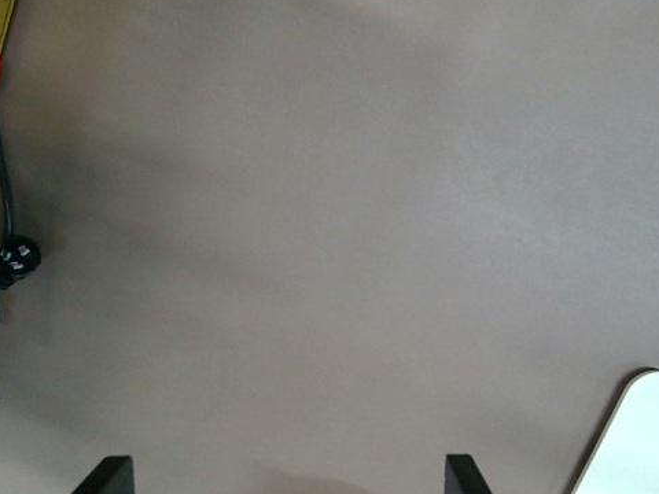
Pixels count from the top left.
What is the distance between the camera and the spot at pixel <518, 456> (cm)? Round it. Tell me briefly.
53 centimeters from the camera.
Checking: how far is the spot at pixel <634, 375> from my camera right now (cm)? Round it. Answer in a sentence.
I'd say 51 centimeters.
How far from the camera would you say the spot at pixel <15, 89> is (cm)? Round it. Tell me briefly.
Roughly 53 centimeters from the viewpoint.
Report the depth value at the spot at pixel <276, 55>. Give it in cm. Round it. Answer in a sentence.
That's 51 centimeters.
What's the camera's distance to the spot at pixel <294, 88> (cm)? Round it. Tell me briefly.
Close to 51 centimeters.
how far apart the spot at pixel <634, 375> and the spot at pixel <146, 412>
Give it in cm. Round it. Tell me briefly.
Close to 50 centimeters.
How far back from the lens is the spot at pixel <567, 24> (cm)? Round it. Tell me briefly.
Approximately 48 centimeters.
